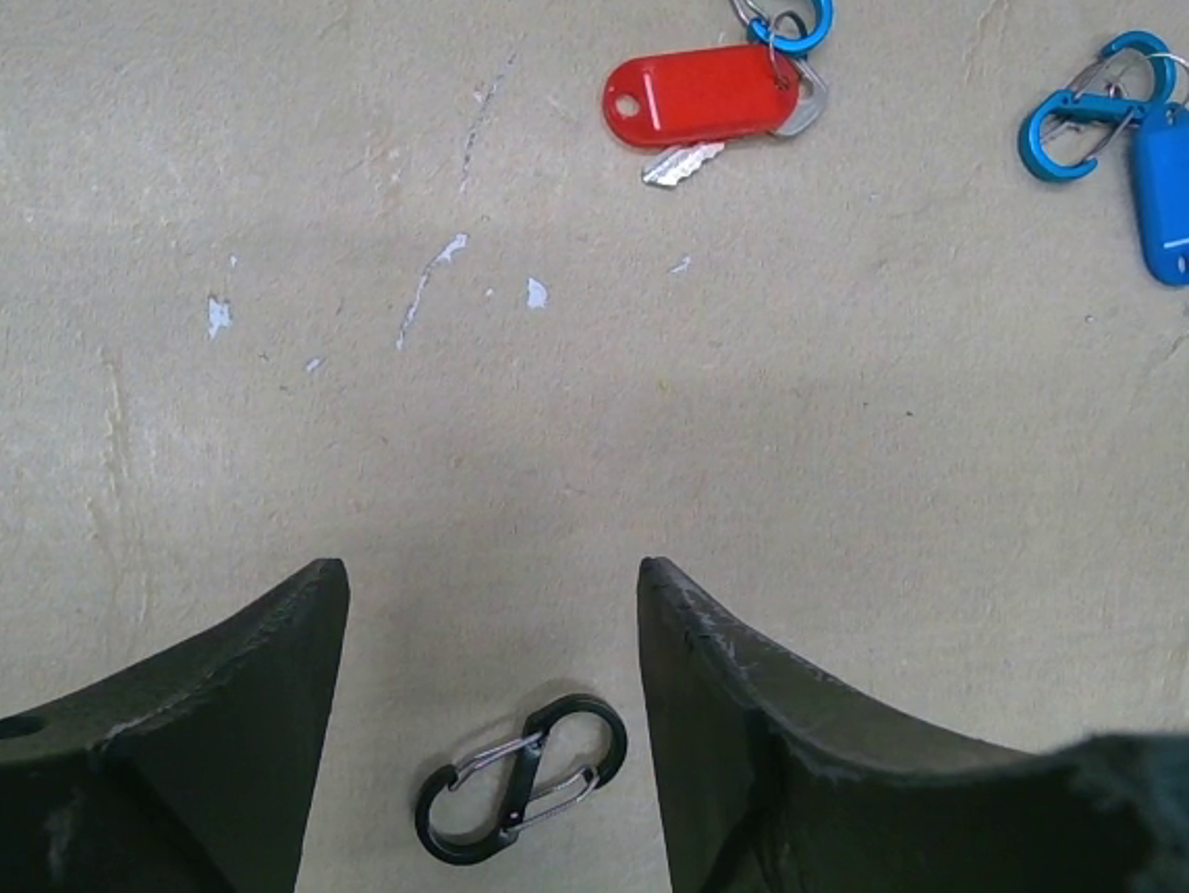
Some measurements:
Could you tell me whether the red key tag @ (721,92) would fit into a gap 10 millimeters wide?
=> No.
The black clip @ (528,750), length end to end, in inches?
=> 2.0 inches.
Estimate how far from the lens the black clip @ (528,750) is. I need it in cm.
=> 18.1 centimeters.
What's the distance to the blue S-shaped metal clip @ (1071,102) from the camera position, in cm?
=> 21.3 centimeters.
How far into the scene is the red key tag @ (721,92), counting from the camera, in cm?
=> 19.4 centimeters.
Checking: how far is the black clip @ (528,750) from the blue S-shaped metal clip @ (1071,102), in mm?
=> 218 millimeters.
